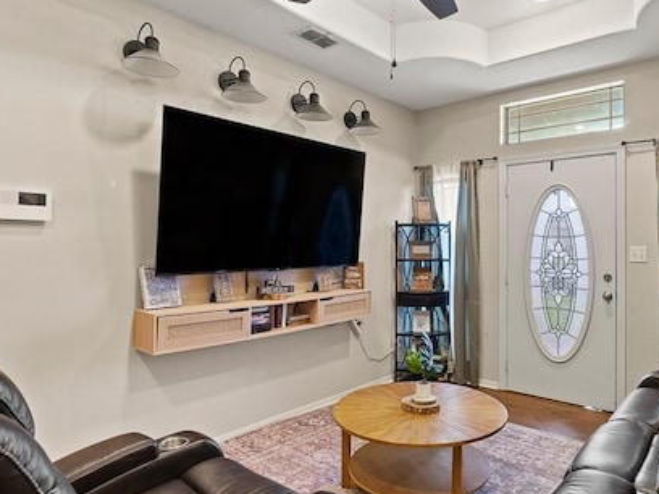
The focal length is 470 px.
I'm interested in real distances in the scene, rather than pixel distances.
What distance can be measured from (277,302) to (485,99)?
112 inches

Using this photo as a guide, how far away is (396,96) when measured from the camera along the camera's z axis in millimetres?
4597

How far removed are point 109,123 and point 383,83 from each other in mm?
2308

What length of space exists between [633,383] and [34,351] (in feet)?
13.5

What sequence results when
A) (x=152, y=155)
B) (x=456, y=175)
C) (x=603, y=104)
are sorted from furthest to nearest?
(x=456, y=175) > (x=603, y=104) > (x=152, y=155)

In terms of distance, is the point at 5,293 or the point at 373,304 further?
the point at 373,304

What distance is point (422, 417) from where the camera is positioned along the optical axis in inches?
94.4

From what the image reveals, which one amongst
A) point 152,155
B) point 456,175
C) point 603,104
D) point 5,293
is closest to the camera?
point 5,293

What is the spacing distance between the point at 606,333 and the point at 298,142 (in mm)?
2934

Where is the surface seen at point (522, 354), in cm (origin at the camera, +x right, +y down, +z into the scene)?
(181, 101, 412)

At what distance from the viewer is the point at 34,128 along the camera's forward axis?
2740 millimetres

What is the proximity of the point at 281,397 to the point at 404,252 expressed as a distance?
183cm

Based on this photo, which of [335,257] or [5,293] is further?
[335,257]

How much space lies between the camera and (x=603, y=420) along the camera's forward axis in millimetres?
3366

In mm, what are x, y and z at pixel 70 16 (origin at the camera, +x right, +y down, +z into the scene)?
(-1383, -1253, 2847)

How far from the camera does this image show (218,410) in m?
3.42

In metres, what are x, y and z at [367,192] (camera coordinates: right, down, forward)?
(0.39, -0.51, 4.46)

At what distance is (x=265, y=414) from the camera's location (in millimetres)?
3677

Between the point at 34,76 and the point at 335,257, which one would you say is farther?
the point at 335,257

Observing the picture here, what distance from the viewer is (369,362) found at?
449 cm

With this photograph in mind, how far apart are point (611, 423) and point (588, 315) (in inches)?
72.5

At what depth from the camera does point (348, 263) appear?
4.08 m

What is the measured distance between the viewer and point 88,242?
9.55ft
